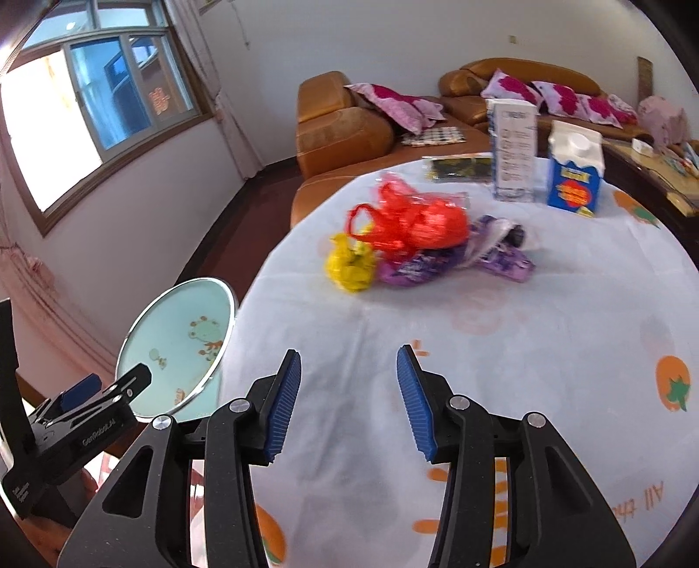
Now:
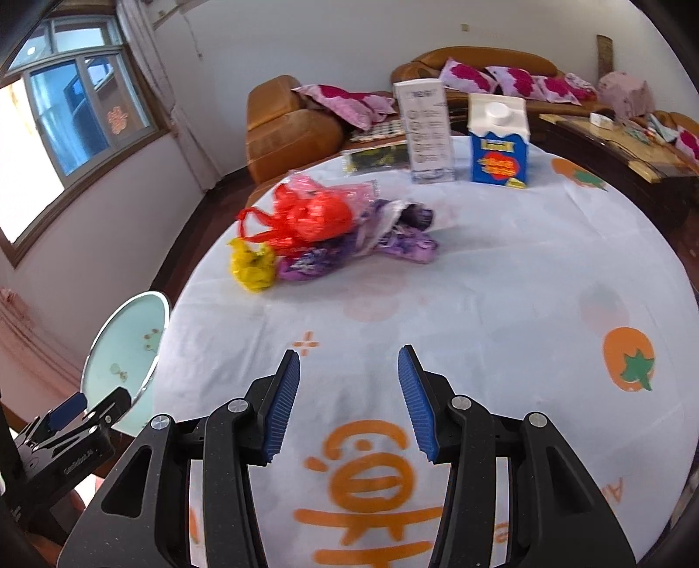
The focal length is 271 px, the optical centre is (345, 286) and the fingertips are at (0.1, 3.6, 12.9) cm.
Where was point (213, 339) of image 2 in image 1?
[304, 339]
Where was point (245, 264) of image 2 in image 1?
[347, 262]
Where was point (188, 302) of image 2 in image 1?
[265, 295]
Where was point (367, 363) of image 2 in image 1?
[478, 375]
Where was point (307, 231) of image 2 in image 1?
[424, 238]
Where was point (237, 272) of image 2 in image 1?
[338, 270]
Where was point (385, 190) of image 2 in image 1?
[473, 203]
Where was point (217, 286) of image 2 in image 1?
[302, 282]
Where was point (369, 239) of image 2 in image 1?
[475, 252]
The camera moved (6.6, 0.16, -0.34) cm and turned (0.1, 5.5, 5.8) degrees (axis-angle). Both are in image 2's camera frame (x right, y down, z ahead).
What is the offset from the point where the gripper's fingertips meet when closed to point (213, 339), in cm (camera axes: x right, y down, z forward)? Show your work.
Match in image 1: (304, 339)
Lens distortion: too large to triangulate
Depth ≈ 21.1 cm
Right of the camera ≈ -11.5 cm
Down from the camera ≈ 4.6 cm
From the fingertips = (right, down, depth) − fingertips = (-11.5, 4.6, 21.1) − (0.1, 3.6, 12.9) = (-11.6, 1.0, 8.2) cm
Between the fingers? no
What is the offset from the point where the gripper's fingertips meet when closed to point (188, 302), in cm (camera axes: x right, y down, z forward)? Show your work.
Match in image 1: (265, 295)
Lens distortion: too large to triangulate
Depth ≈ 25.9 cm
Right of the camera ≈ -17.2 cm
Down from the camera ≈ 1.7 cm
From the fingertips = (right, down, depth) − fingertips = (-17.2, 1.7, 25.9) − (0.1, 3.6, 12.9) = (-17.3, -1.9, 13.0) cm
Between the fingers? no
